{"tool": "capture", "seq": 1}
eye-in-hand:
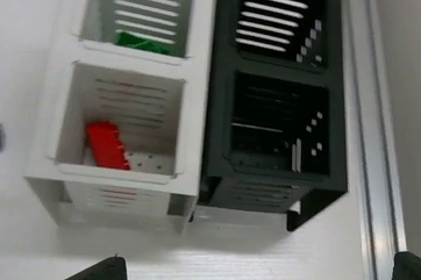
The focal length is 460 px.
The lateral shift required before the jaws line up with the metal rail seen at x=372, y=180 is 4.6in right.
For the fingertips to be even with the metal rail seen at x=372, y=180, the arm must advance 10.7in.
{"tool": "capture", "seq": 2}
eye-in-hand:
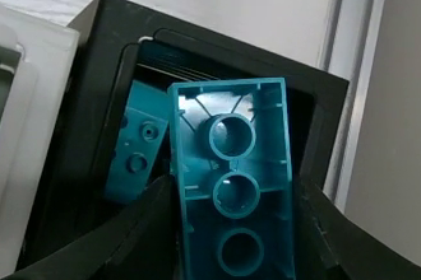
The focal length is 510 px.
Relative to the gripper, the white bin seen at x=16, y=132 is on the left.
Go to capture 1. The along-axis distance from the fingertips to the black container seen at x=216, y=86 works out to 7.9in.
